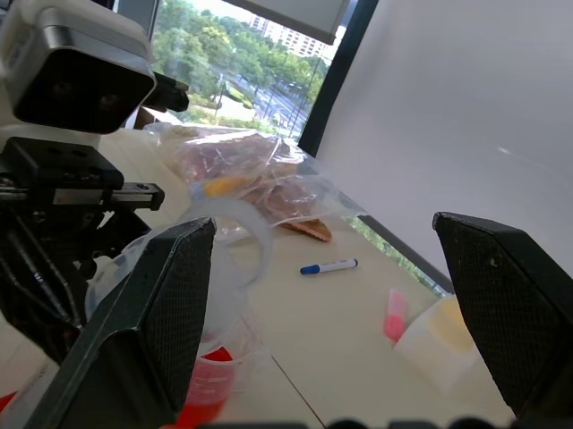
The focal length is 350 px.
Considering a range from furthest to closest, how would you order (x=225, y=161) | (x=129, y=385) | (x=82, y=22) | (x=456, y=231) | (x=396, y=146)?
(x=396, y=146)
(x=225, y=161)
(x=82, y=22)
(x=456, y=231)
(x=129, y=385)

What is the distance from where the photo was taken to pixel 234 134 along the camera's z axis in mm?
681

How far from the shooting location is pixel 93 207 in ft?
0.498

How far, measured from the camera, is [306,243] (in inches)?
24.05

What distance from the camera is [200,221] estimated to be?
10.0cm

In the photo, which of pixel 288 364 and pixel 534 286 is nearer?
pixel 534 286

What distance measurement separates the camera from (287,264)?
531 mm

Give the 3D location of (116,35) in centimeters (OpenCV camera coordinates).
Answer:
(-6.1, -6.5, 12.8)

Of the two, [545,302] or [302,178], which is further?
[302,178]

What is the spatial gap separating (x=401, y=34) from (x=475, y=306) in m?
0.902

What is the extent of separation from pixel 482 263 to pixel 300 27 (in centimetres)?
103.1

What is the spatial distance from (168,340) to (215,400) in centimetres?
24.4

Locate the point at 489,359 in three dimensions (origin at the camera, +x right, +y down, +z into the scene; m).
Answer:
(0.046, 0.033, 0.077)

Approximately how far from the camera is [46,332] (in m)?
0.098

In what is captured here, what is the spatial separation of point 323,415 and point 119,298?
12.47 inches

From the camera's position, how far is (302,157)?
2.299 feet

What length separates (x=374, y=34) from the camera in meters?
0.889
